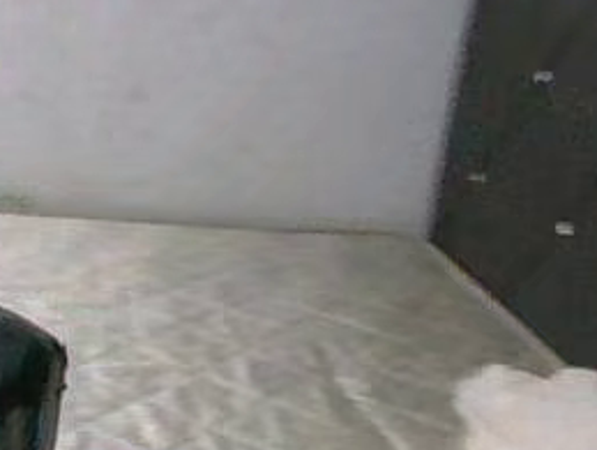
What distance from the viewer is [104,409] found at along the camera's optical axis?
3.081ft

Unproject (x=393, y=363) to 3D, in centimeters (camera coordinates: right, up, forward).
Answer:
(11.6, -17.2, 114.7)

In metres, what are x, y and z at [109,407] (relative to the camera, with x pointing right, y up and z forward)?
(-0.193, -0.186, 0.941)

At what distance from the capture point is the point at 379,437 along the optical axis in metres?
0.967

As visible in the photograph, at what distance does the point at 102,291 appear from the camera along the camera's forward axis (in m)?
1.224

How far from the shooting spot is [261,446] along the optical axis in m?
0.917

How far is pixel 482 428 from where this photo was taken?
817 millimetres

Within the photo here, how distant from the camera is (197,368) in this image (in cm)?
105.5

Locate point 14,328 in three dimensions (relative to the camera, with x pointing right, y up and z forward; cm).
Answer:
(-2.7, -1.0, 8.9)

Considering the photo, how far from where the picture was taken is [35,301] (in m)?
1.161

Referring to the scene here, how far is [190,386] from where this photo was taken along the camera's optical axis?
1.010m

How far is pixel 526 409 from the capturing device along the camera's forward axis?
2.693 ft
